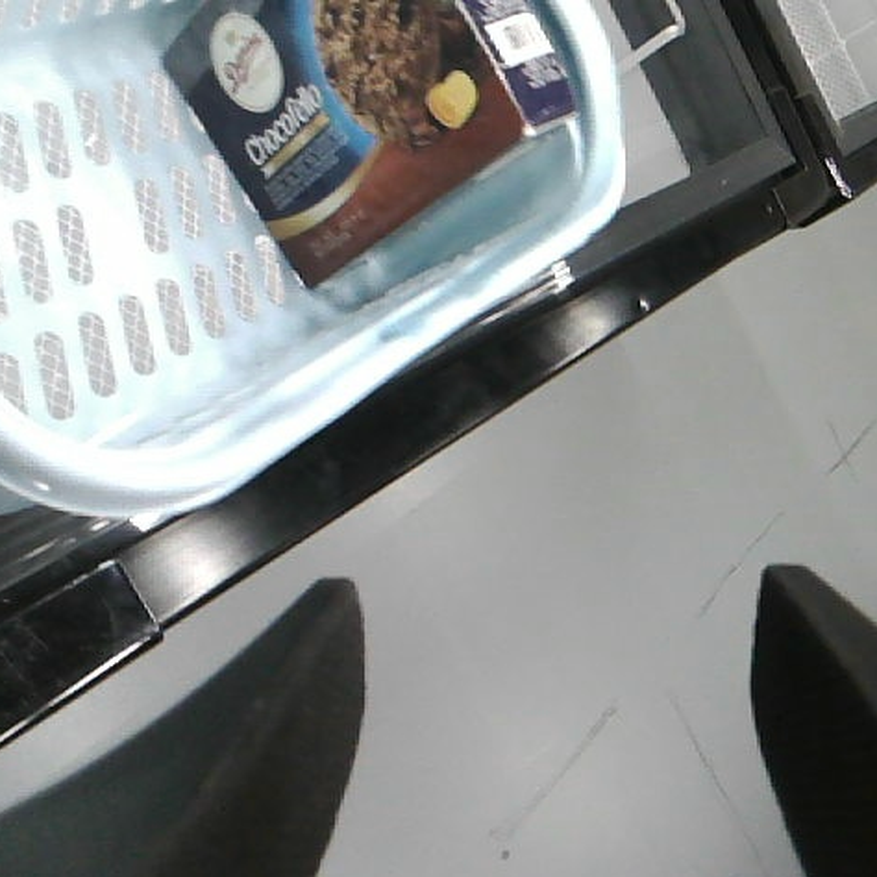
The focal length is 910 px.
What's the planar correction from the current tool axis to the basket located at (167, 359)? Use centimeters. It's 15.7 centimeters left and 5.1 centimeters down.
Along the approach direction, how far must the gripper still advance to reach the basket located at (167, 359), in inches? The basket located at (167, 359): 10.2 inches.
